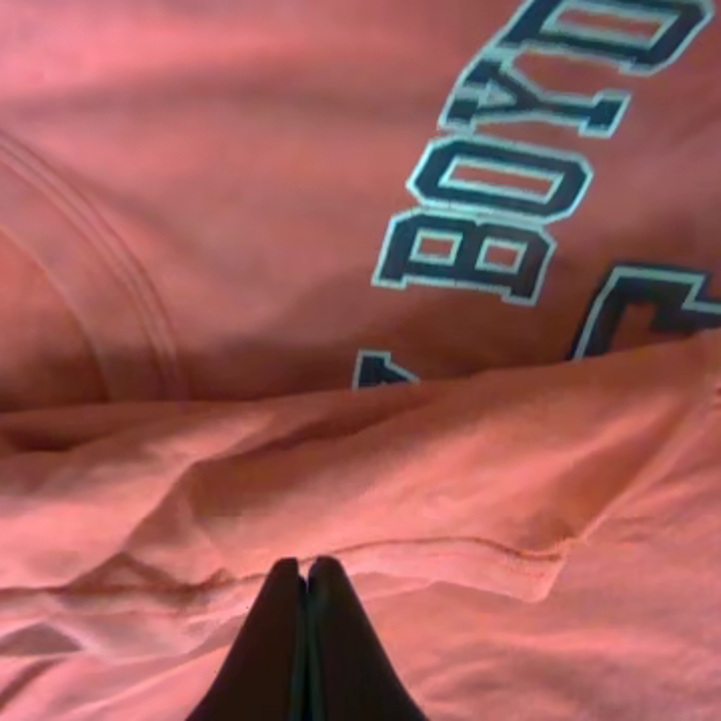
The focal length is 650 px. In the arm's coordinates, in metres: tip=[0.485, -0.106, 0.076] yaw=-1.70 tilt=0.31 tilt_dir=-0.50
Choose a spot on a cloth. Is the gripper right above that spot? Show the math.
Cloth: pixel (635, 529)
Where the gripper would land: (275, 449)
Offset right in the image ≈ 0.107 m
Offset up in the image ≈ -0.031 m
Image right, in the arm's axes = (cos(yaw), sin(yaw)) = (cos(-1.70), sin(-1.70)) = (-0.129, -0.992)
Image up, in the arm's axes = (-sin(yaw), cos(yaw)) = (0.992, -0.129)
Move = offset right · image right + offset up · image up = 0.107 · (-0.129, -0.992) + (-0.031) · (0.992, -0.129) = (-0.045, -0.102) m
New position = tip + move = (0.485, -0.106) + (-0.045, -0.102) = (0.440, -0.208) m
Distance to move = √((-0.045)² + (-0.102)²) = 0.111 m
Lined up (within 0.02 m)? 0.111 ≥ 0.02, so no
